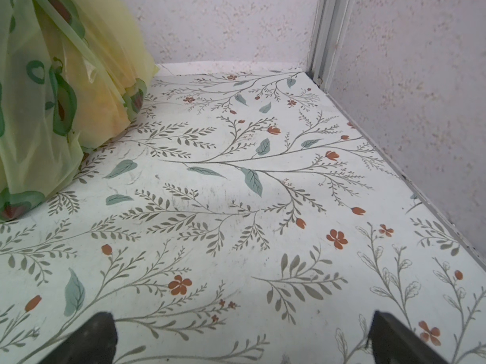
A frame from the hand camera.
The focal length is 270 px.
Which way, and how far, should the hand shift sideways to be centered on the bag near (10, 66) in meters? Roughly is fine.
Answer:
left by 0.15
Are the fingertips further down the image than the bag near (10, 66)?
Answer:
yes
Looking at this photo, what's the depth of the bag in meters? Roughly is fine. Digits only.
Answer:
0.17
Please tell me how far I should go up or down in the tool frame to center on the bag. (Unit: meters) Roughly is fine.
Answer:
up by 0.07
